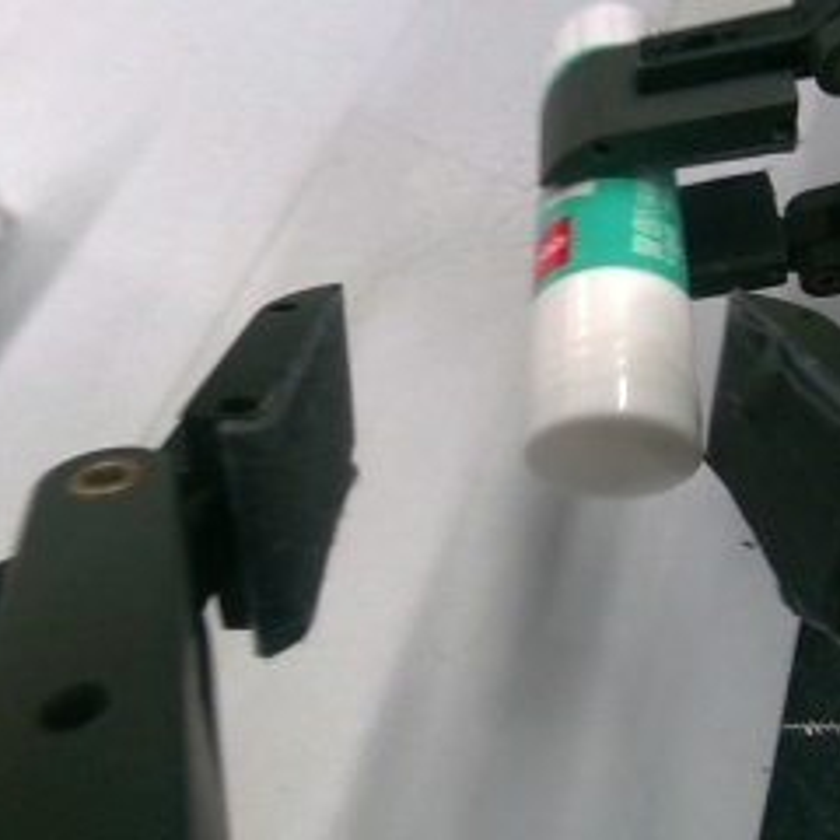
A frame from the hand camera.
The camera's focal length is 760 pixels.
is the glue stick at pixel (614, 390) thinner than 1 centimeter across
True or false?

false

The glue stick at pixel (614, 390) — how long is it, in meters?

It measures roughly 0.050 meters.

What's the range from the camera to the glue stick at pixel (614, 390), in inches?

The depth is 4.0 inches.

